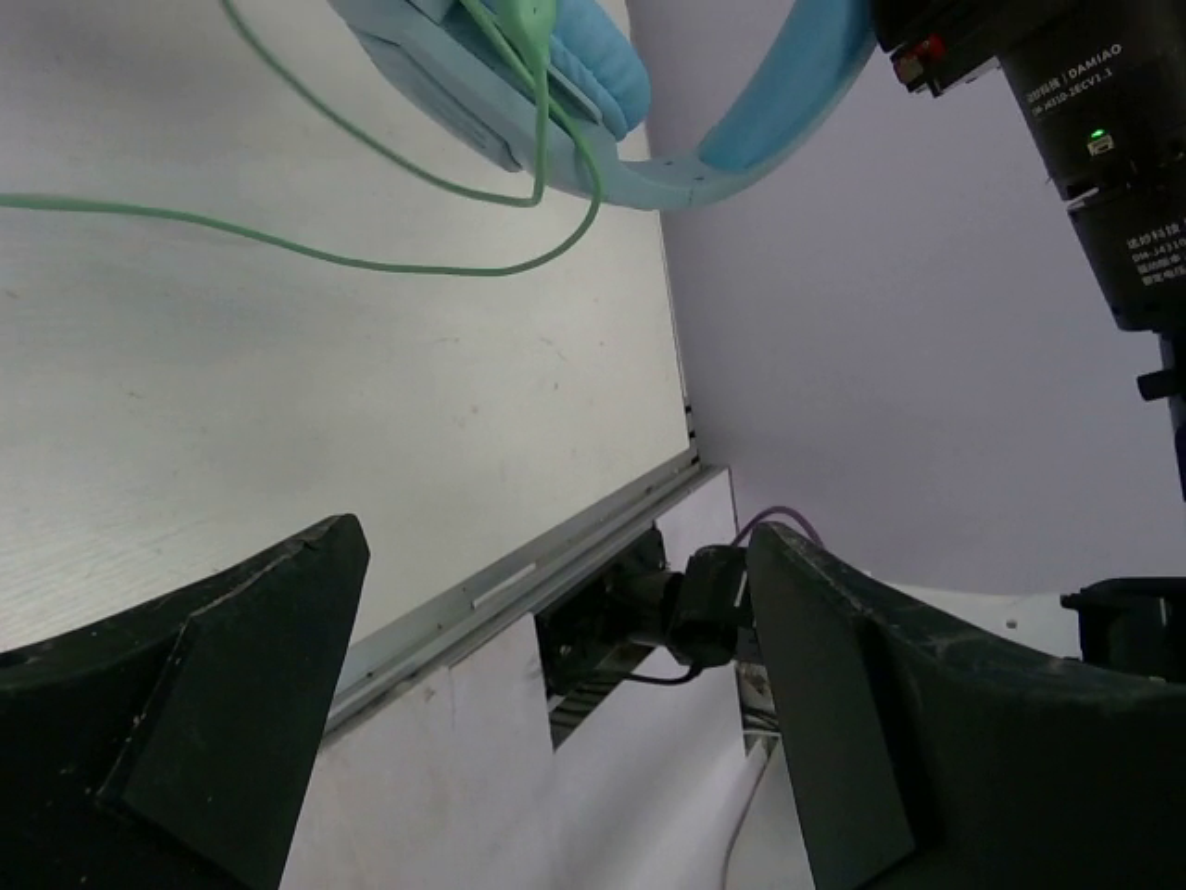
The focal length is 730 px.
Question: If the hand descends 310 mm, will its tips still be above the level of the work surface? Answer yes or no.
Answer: No

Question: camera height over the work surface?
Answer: Approximately 329 mm

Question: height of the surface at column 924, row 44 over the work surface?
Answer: Approximately 298 mm

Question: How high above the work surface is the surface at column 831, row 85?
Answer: Approximately 263 mm

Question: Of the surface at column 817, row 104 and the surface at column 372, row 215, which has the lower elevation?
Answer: The surface at column 372, row 215

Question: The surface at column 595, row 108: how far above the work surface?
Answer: Approximately 209 mm

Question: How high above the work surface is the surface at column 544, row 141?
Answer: Approximately 190 mm

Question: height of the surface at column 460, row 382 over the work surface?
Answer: Approximately 0 mm

